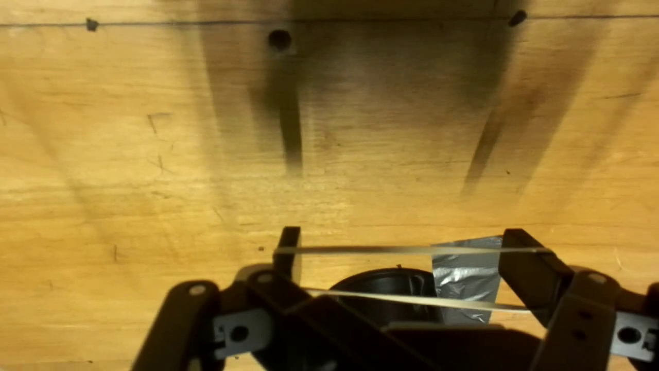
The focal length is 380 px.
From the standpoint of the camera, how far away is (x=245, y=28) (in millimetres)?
146

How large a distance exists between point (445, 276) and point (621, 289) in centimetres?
15.7

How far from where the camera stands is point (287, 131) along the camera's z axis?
18.1cm

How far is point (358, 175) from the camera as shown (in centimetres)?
20.3

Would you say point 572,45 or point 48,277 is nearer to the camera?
point 572,45

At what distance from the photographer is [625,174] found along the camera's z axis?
0.688ft

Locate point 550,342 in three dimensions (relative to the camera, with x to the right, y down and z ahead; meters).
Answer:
(0.046, 0.033, 0.080)

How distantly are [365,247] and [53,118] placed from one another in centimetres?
17.8

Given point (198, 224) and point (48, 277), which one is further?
point (48, 277)

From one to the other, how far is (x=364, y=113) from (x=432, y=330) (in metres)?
0.107

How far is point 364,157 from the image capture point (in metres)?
0.194

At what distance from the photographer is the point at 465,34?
150mm

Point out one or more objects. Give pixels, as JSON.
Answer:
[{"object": "pale rubber band", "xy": [360, 250]}]

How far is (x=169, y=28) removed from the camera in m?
0.145

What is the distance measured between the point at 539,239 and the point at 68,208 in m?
0.287

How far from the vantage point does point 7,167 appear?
7.55 inches

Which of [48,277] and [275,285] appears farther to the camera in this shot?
[48,277]

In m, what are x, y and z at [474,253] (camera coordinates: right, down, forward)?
(0.092, 0.043, 0.245)
